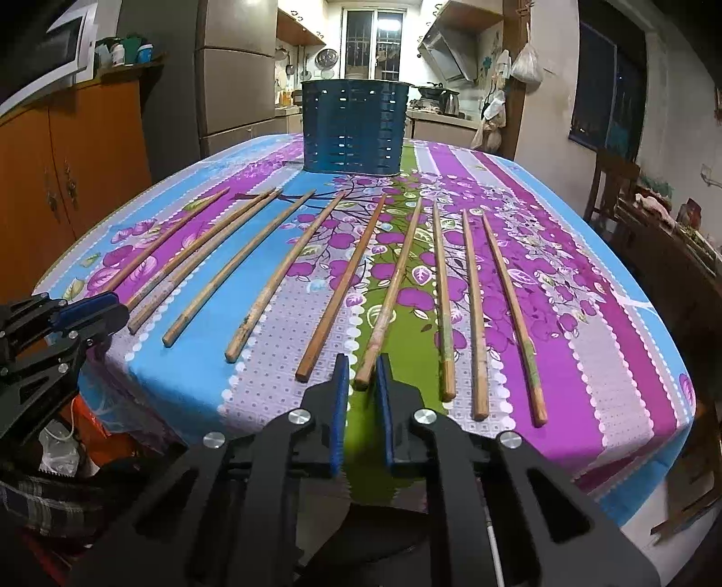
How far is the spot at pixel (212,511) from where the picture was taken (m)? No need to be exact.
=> 0.04 metres
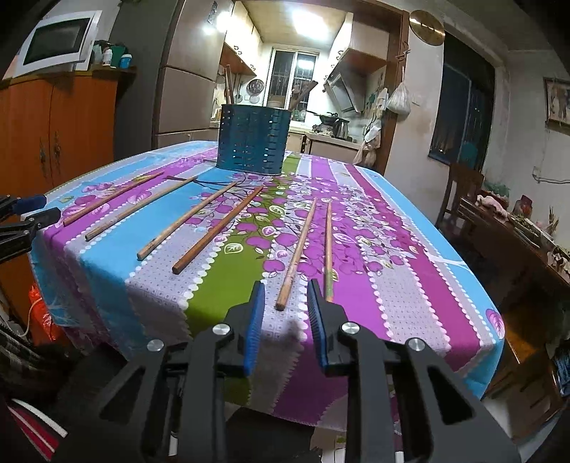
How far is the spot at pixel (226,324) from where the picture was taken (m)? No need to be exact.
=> 0.08 metres
